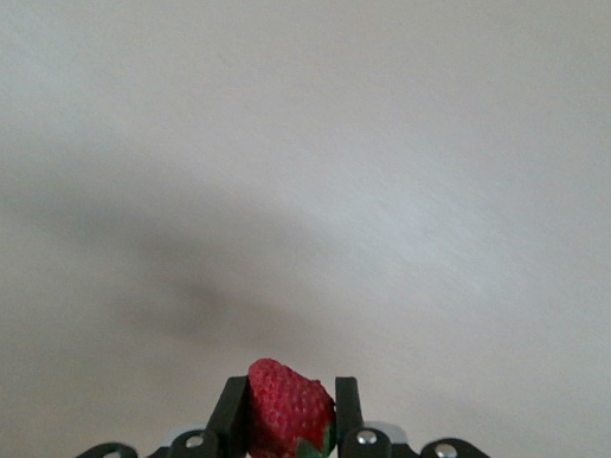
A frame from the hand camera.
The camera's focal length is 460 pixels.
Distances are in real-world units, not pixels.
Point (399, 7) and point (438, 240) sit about 0.142 m from each other.
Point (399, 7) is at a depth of 0.272 m.
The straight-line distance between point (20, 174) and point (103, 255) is 0.067 m.
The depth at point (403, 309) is 0.277 m.
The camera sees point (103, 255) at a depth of 0.276 m.
